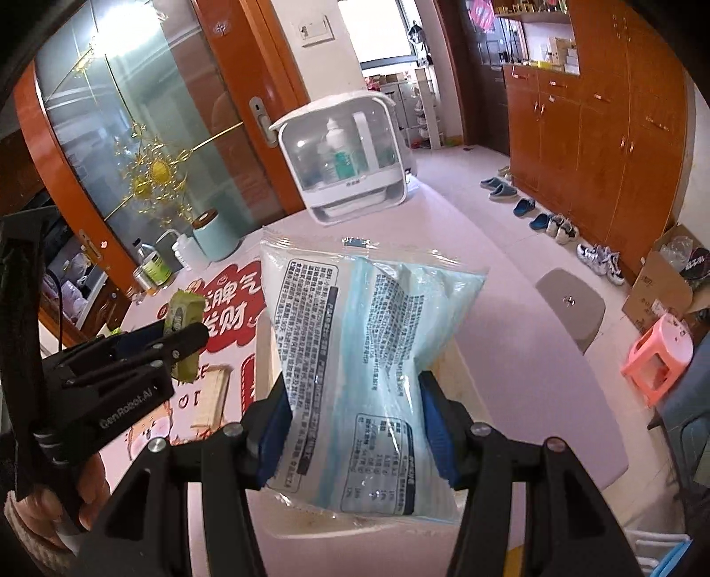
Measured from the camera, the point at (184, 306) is 16.8 cm away.
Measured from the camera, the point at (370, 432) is 9.7 cm away.
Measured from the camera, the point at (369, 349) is 11.1 cm away.
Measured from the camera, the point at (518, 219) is 157.0 cm away.
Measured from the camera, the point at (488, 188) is 189.0 cm away.
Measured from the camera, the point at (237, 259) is 70.5 cm away.
